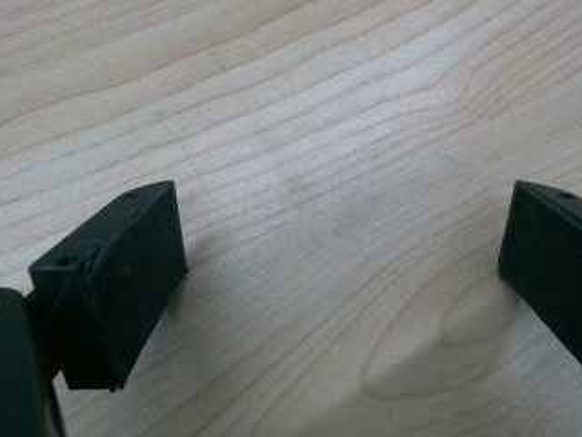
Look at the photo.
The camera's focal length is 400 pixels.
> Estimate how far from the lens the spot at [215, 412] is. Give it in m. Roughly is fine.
0.09
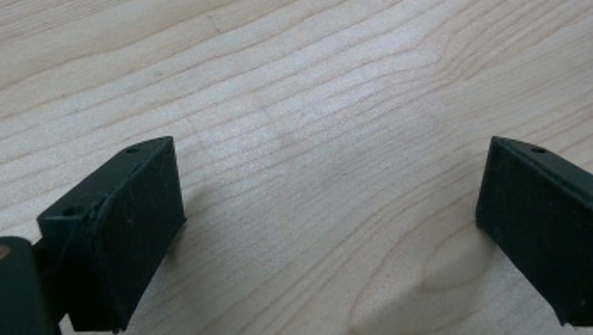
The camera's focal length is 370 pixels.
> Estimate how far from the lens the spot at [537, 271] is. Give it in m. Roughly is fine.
0.07
